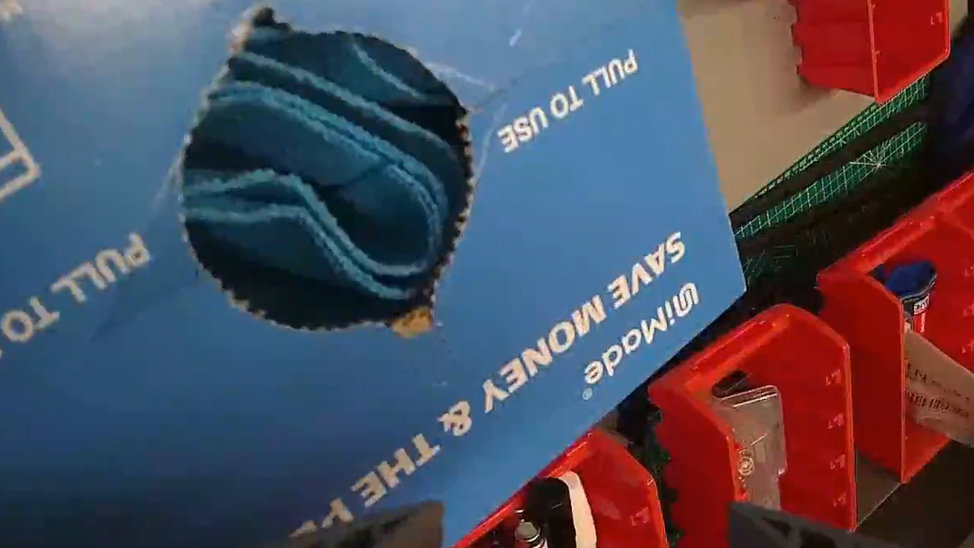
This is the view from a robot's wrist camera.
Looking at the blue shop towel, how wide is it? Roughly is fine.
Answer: 0.05 m
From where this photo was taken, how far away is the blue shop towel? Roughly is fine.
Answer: 0.14 m
